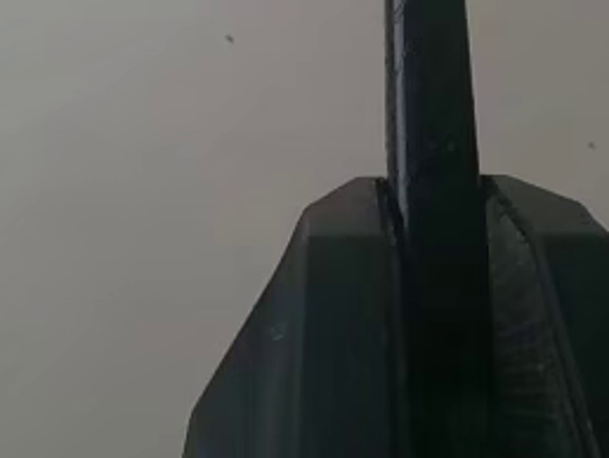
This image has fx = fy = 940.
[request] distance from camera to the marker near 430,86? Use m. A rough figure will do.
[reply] about 0.09 m
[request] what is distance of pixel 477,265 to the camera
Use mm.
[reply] about 85 mm
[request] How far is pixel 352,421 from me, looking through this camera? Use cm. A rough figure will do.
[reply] about 6 cm
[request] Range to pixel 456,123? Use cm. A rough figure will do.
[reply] about 9 cm
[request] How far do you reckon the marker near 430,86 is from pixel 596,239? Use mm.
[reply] about 26 mm
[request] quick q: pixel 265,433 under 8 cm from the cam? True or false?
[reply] true
